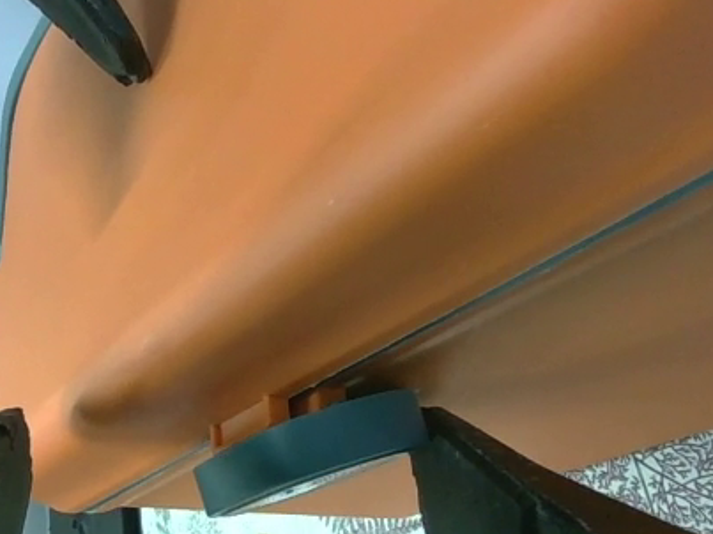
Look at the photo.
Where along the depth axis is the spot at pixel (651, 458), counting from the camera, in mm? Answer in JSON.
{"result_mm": 221}
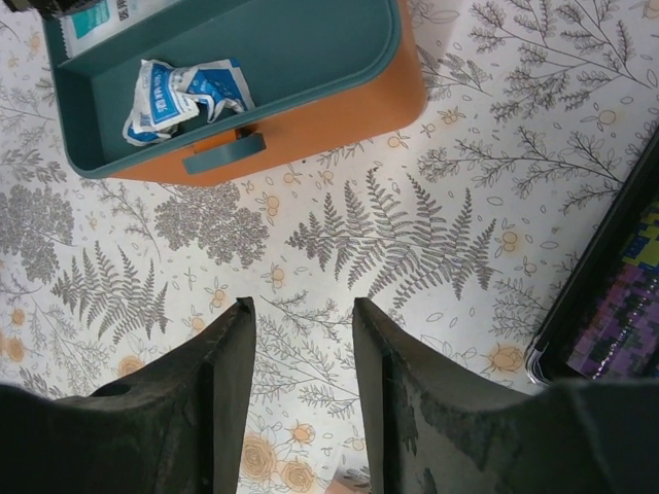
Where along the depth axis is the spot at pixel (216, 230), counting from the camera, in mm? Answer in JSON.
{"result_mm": 389}
